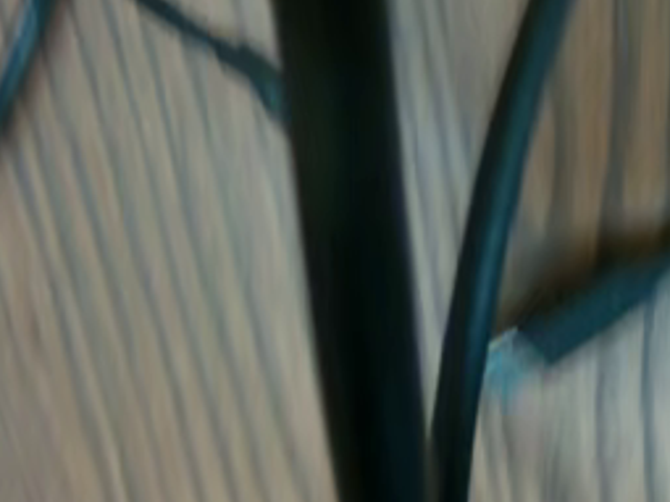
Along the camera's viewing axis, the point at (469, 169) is 17 centimetres out.
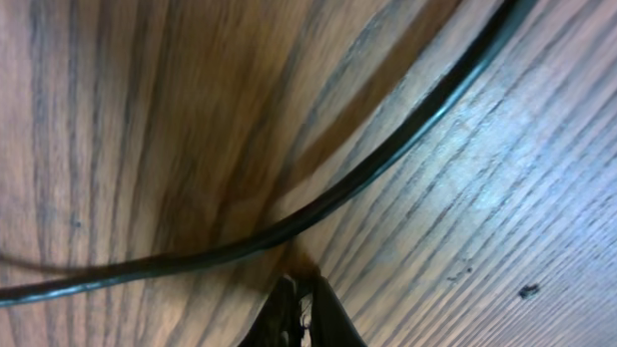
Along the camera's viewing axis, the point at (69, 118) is 7 centimetres out.
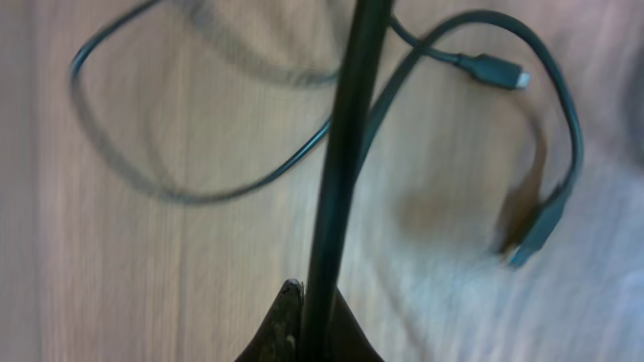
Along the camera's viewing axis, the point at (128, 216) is 26 centimetres out.
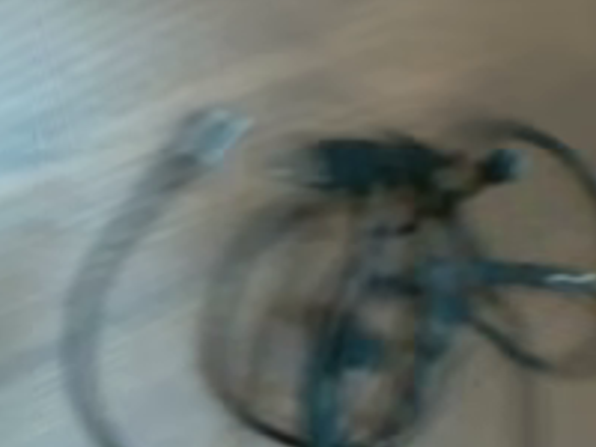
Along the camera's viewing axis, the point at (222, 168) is 43 centimetres out.
